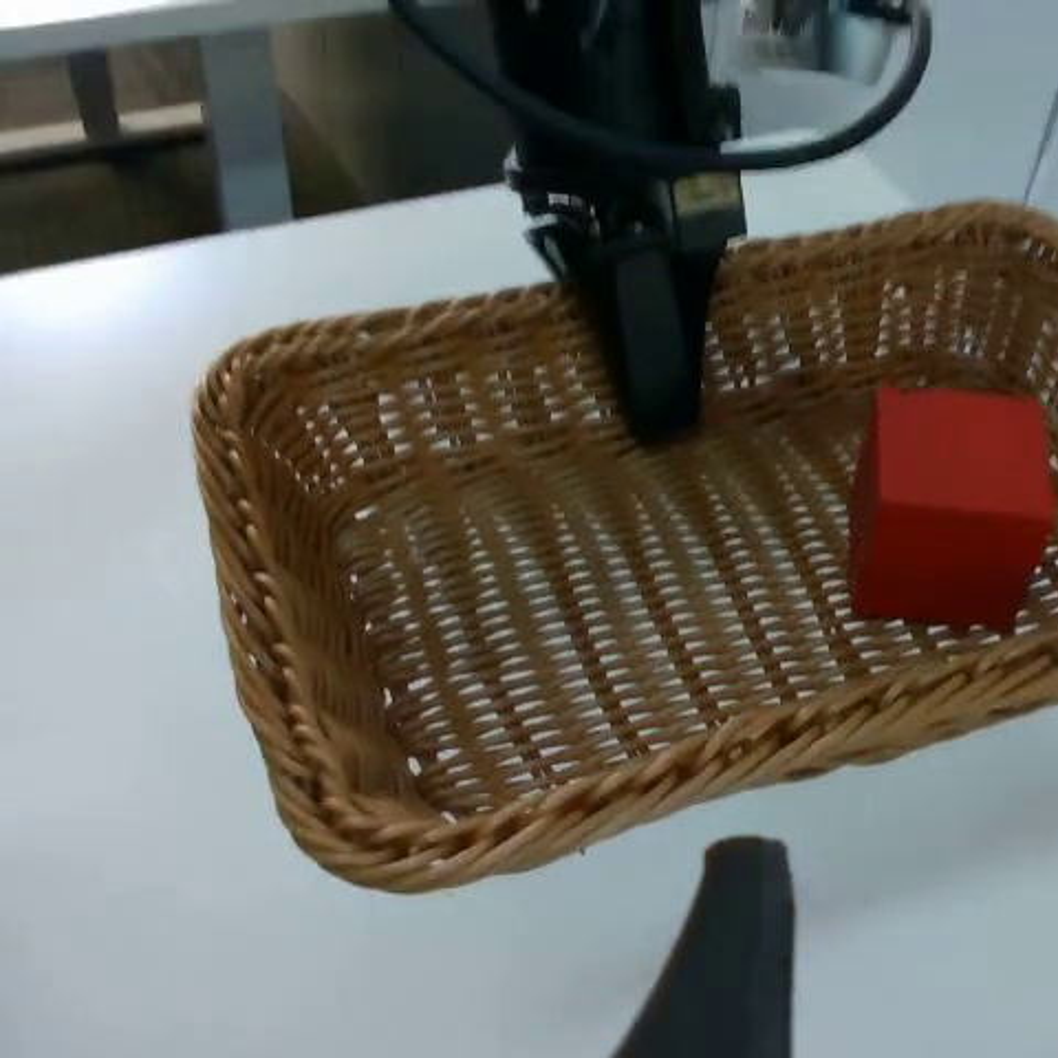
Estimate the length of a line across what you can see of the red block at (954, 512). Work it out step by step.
Physical size ~ 7.2 cm
Edges: (943, 623), (966, 393)
Size in the image = sqrt((966 - 943)**2 + (623 - 393)**2) = 231 px
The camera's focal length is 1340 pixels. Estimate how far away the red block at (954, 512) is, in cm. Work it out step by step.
Distance = focal length * physical size / size in the image = 1340 * 7.2 / 231 = 41.8 cm
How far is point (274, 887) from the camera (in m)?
0.552
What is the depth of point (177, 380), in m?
0.757
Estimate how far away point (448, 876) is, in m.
0.317
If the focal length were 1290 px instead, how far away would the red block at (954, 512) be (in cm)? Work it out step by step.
Distance = focal length * physical size / size in the image = 1290 * 7.2 / 231 = 40.2 cm
